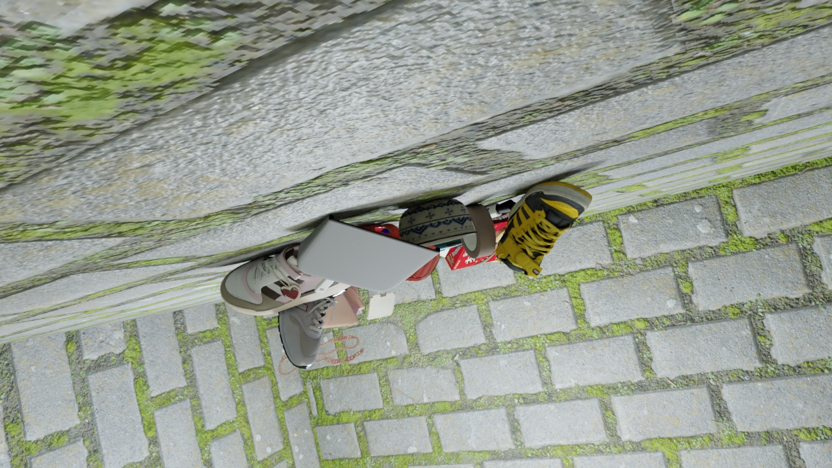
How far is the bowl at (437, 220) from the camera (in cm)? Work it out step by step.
Edges: (399, 234), (471, 217)
True span across the line of sight ≈ 10.8 cm
Span in the image = √((471 - 399)² + (234 - 217)²) = 74 px
Focal length ≈ 600 px
Distance from the camera = focal length · true span / span in the image = 600 · 10.8 / 74 = 87.6 cm
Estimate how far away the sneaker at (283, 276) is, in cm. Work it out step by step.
Edges: (220, 293), (348, 286)
True span across the line of sight ≈ 23.1 cm
Span in the image = √((348 - 220)² + (293 - 286)²) = 128 px
Distance from the camera = focal length · true span / span in the image = 600 · 23.1 / 128 = 108.3 cm
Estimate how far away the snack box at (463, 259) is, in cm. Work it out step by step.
Edges: (446, 261), (507, 219)
True span across the line of sight ≈ 16.5 cm
Span in the image = √((507 - 446)² + (261 - 219)²) = 74 px
Distance from the camera = focal length · true span / span in the image = 600 · 16.5 / 74 = 133.8 cm
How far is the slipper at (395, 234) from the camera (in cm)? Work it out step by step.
Edges: (361, 226), (430, 274)
True span across the line of sight ≈ 14.5 cm
Span in the image = √((430 - 361)² + (274 - 226)²) = 84 px
Distance from the camera = focal length · true span / span in the image = 600 · 14.5 / 84 = 103.6 cm
